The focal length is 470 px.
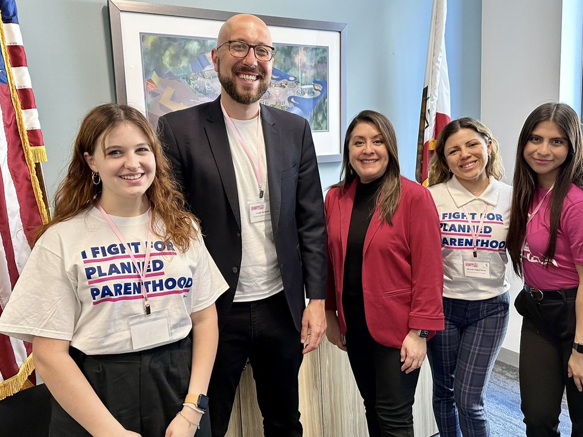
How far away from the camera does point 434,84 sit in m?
2.90

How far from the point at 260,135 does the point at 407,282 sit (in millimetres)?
725

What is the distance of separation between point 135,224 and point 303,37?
5.89ft

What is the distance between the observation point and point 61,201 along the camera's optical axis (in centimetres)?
123

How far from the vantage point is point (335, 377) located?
212 centimetres

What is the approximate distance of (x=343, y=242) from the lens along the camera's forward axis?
1.67m

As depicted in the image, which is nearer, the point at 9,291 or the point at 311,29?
the point at 9,291

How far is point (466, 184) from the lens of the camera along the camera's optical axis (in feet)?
6.14

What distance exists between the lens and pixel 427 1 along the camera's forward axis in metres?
3.08

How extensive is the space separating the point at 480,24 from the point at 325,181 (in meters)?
1.75

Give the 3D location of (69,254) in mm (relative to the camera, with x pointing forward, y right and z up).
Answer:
(1125, -535, -86)

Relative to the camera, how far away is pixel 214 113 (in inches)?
61.5

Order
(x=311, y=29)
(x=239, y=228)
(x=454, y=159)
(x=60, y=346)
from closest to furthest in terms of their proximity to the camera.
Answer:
(x=60, y=346) → (x=239, y=228) → (x=454, y=159) → (x=311, y=29)

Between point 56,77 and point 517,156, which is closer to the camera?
point 517,156

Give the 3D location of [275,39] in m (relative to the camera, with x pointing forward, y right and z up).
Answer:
(2.52, -0.08, 0.98)

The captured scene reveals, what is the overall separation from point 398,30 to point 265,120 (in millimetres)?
1801

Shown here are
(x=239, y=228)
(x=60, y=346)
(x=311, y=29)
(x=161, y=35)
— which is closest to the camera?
(x=60, y=346)

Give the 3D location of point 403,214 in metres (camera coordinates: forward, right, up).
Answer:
(1.61, 0.39, 0.01)

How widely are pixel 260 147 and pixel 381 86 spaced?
65.6 inches

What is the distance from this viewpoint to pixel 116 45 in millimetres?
2092

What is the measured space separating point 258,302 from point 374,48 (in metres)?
2.02

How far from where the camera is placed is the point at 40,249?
3.71 ft
